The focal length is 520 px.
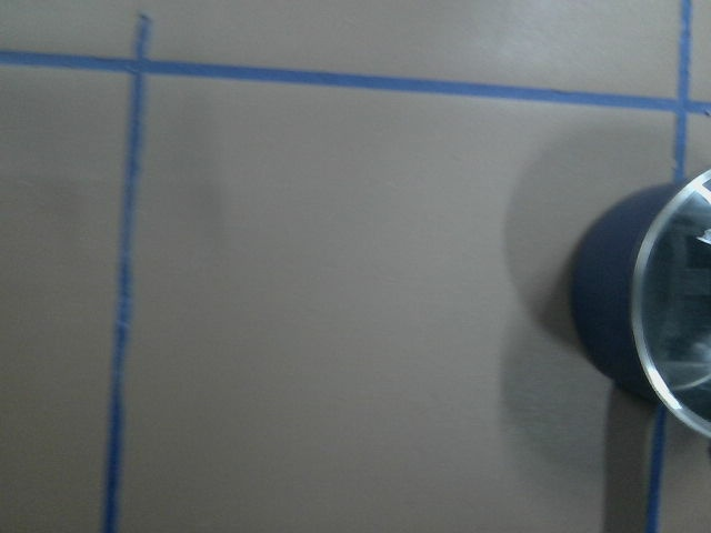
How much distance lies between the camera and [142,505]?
0.36 m

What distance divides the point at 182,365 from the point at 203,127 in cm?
16.9

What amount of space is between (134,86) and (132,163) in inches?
2.13

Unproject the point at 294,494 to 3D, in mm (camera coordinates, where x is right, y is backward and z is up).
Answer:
(-44, -372, -162)

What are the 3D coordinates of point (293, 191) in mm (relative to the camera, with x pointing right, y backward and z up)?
(-44, -369, 56)

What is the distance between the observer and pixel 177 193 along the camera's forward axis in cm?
36.3

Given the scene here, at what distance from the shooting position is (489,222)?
0.38 m

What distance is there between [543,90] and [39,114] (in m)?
0.36

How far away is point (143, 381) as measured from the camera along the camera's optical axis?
14.28 inches

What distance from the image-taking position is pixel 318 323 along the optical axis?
0.37m

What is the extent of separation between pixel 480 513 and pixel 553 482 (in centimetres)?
6.0

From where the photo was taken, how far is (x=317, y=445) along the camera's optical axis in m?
0.37

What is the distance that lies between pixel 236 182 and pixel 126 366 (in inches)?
5.93

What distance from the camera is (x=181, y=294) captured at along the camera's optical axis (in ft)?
1.19

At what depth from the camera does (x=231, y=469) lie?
36.8 centimetres

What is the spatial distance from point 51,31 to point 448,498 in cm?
43.5

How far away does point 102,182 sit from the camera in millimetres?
359

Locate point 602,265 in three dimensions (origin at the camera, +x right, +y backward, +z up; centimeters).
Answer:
(17.2, -36.0, 0.2)
